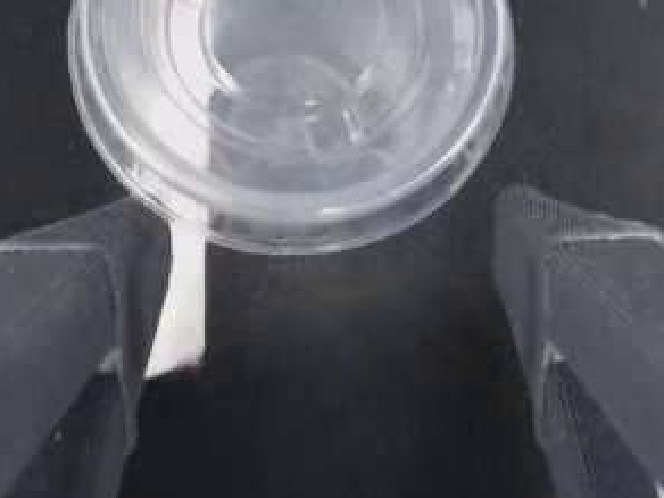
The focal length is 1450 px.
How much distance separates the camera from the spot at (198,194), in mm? 144
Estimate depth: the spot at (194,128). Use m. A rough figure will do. 0.15
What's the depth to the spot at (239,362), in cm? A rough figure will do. 17
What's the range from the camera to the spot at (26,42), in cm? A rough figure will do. 18
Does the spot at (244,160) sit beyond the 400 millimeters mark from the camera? no
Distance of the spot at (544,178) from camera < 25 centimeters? yes
